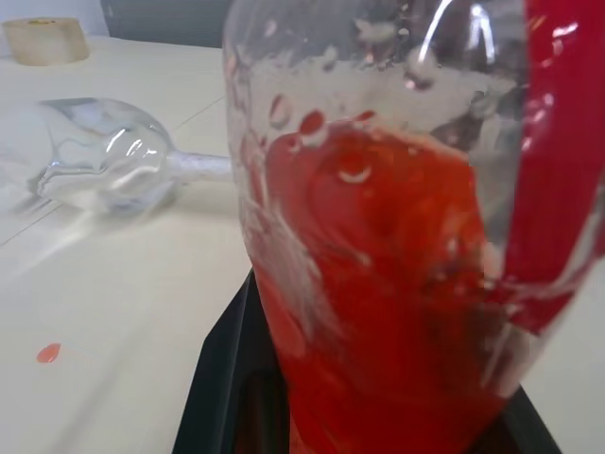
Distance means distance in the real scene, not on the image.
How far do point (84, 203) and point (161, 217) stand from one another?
0.159 ft

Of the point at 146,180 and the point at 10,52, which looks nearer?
the point at 146,180

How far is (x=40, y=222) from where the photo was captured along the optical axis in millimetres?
242

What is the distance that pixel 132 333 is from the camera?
178mm

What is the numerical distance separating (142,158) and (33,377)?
0.116m

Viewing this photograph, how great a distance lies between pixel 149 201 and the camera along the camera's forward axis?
0.218 m

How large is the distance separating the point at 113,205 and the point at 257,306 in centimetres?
18.1

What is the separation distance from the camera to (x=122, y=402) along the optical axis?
0.152m

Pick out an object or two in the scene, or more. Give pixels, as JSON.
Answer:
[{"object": "red drink", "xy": [378, 285]}]

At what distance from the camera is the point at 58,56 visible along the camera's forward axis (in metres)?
0.567

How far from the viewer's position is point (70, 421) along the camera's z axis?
145 millimetres

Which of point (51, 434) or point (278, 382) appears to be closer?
point (278, 382)

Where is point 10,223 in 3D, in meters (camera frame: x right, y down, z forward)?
(-0.190, -0.003, 0.239)

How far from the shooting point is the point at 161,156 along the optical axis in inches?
8.06

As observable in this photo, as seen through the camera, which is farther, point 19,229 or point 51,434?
point 19,229

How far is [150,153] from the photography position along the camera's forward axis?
0.668 ft

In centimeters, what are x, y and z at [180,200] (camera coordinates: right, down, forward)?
(-8.7, -2.1, 26.4)
